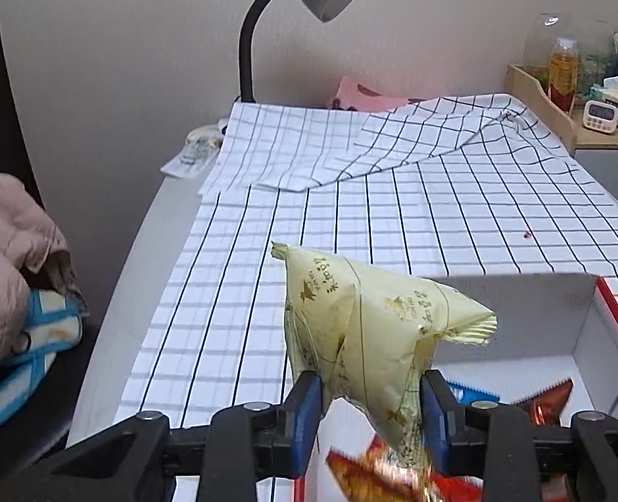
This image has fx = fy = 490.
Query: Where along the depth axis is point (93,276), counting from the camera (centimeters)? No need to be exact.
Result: Roughly 138 centimeters.
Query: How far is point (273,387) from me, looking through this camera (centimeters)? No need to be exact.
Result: The camera is 47 centimeters from point (273,387).
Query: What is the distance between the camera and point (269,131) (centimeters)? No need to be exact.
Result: Approximately 95 centimeters.
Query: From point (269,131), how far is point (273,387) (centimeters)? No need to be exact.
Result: About 60 centimeters.
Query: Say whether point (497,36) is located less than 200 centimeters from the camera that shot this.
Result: Yes.
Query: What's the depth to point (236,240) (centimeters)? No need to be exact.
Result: The camera is 69 centimeters from point (236,240).
